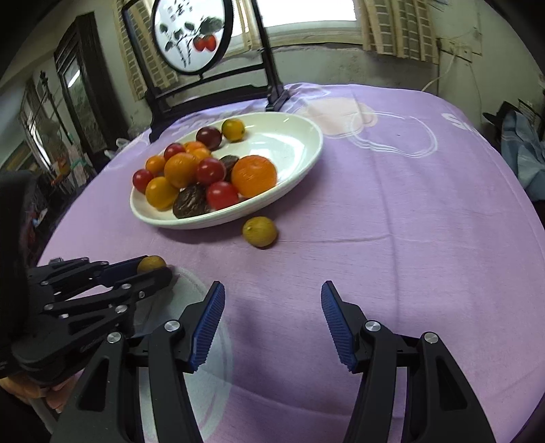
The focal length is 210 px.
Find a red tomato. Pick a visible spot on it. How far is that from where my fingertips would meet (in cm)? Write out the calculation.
Where the fingertips would meet: pixel (275, 289), depth ≈ 12.9 cm
Red tomato: pixel (222, 194), depth ≈ 18.1 cm
Ahead = object depth - fingertip depth = 18.1 - 12.9 = 5.2 cm
Right of the fingertips ≈ -4.7 cm
Down from the fingertips ≈ -7.0 cm
Distance = sqrt(ahead^2 + right^2 + down^2) = sqrt(5.2^2 + (-4.7)^2 + (-7.0)^2) = 9.9 cm
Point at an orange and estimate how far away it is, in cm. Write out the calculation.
Pixel: (254, 172)
Opposite edges: (233, 184), (273, 164)
Size in pixels = sqrt((273 - 233)^2 + (184 - 164)^2) = 45 px
Actual size ≈ 4.2 cm
Distance from the camera = focal length * actual size / size in pixels = 210 * 4.2 / 45 = 19.6 cm
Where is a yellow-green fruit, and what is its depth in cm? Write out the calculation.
Pixel: (260, 232)
Opposite edges: (248, 220), (271, 243)
Size in pixels = sqrt((271 - 248)^2 + (243 - 220)^2) = 33 px
Actual size ≈ 2.6 cm
Distance from the camera = focal length * actual size / size in pixels = 210 * 2.6 / 33 = 16.5 cm
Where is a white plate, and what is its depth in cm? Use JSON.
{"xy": [290, 140], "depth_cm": 26.7}
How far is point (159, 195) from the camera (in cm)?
20.4
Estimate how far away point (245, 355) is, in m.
0.122
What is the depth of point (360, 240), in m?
0.161
